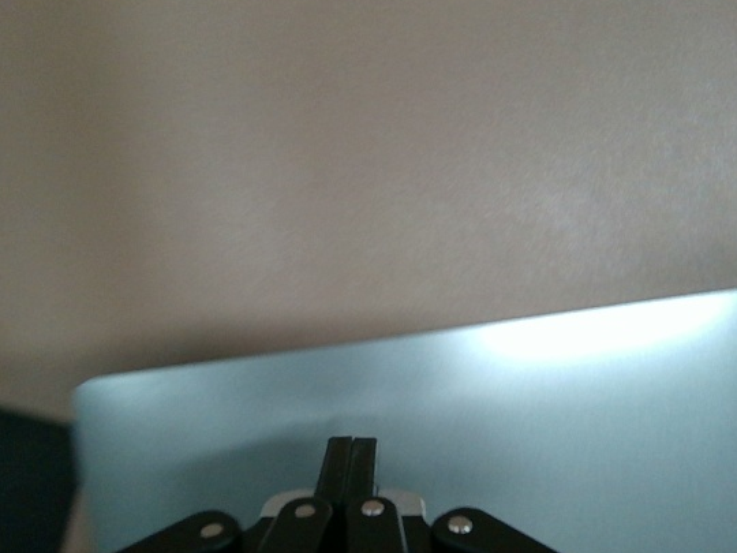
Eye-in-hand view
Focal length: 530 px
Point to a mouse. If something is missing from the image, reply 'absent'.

absent

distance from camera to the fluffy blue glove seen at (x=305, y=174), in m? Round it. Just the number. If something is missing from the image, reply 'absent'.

absent

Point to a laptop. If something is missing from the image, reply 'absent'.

(x=490, y=414)

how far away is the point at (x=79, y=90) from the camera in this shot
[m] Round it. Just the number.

0.24

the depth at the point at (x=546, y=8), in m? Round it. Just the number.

0.23

